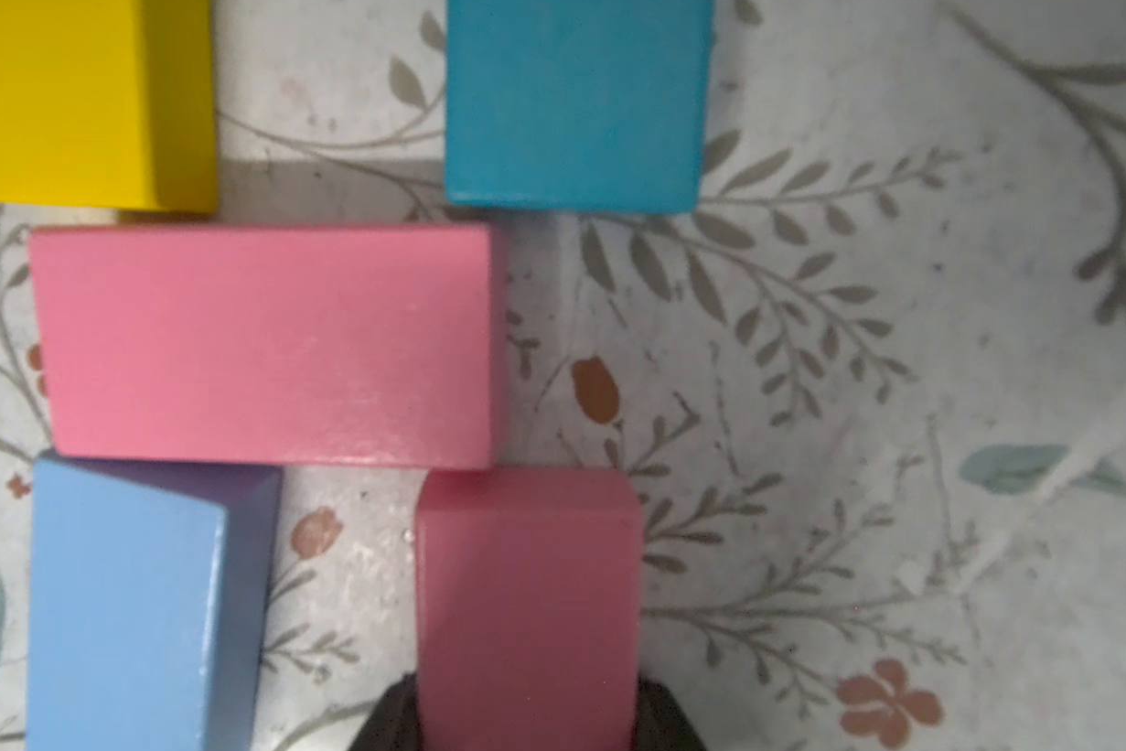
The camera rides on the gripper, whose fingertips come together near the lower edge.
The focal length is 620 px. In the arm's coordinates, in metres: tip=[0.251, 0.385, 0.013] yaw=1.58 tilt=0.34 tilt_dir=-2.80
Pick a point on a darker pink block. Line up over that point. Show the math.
Darker pink block: at (529, 587)
Going straight down, the gripper lands at: (538, 715)
Offset right in the image ≈ 0.000 m
Offset up in the image ≈ 0.025 m
Image right, in the arm's axes = (cos(yaw), sin(yaw)) = (cos(1.58), sin(1.58)) = (-0.009, 1.000)
Image up, in the arm's axes = (-sin(yaw), cos(yaw)) = (-1.000, -0.009)
Move = offset right * image right + offset up * image up = 0.000 * (-0.009, 1.000) + 0.025 * (-1.000, -0.009) = (-0.025, 0.000) m
Goal = tip + move = (0.251, 0.385) + (-0.025, 0.000) = (0.226, 0.385) m
Length of the move = sqrt((-0.025)^2 + 0.000^2) = 0.025 m
Lined up before the move (within 0.02 m)? 0.025 >= 0.02, so no
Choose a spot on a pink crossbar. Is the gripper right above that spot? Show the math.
Pink crossbar: at (261, 345)
Going straight down, the gripper lands at: (538, 715)
Offset right in the image ≈ -0.034 m
Offset up in the image ≈ 0.054 m
Image right, in the arm's axes = (cos(yaw), sin(yaw)) = (cos(1.58), sin(1.58)) = (-0.009, 1.000)
Image up, in the arm's axes = (-sin(yaw), cos(yaw)) = (-1.000, -0.009)
Move = offset right * image right + offset up * image up = -0.034 * (-0.009, 1.000) + 0.054 * (-1.000, -0.009) = (-0.054, -0.034) m
Goal = tip + move = (0.251, 0.385) + (-0.054, -0.034) = (0.197, 0.351) m
Length of the move = sqrt((-0.054)^2 + (-0.034)^2) = 0.064 m
Lined up (within 0.02 m)? 0.064 >= 0.02, so no
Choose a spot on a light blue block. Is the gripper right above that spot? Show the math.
Light blue block: at (137, 674)
Going straight down, the gripper lands at: (538, 715)
Offset right in the image ≈ -0.057 m
Offset up in the image ≈ 0.009 m
Image right, in the arm's axes = (cos(yaw), sin(yaw)) = (cos(1.58), sin(1.58)) = (-0.009, 1.000)
Image up, in the arm's axes = (-sin(yaw), cos(yaw)) = (-1.000, -0.009)
Move = offset right * image right + offset up * image up = -0.057 * (-0.009, 1.000) + 0.009 * (-1.000, -0.009) = (-0.008, -0.057) m
Goal = tip + move = (0.251, 0.385) + (-0.008, -0.057) = (0.243, 0.328) m
Length of the move = sqrt((-0.008)^2 + (-0.057)^2) = 0.058 m
Lined up (within 0.02 m)? 0.058 >= 0.02, so no
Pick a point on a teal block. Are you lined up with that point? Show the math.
Teal block: at (579, 17)
Going straight down, the gripper lands at: (538, 715)
Offset right in the image ≈ 0.006 m
Offset up in the image ≈ 0.089 m
Image right, in the arm's axes = (cos(yaw), sin(yaw)) = (cos(1.58), sin(1.58)) = (-0.009, 1.000)
Image up, in the arm's axes = (-sin(yaw), cos(yaw)) = (-1.000, -0.009)
Move = offset right * image right + offset up * image up = 0.006 * (-0.009, 1.000) + 0.089 * (-1.000, -0.009) = (-0.089, 0.005) m
Goal = tip + move = (0.251, 0.385) + (-0.089, 0.005) = (0.162, 0.390) m
Length of the move = sqrt((-0.089)^2 + 0.005^2) = 0.089 m
Lined up (within 0.02 m)? 0.089 >= 0.02, so no
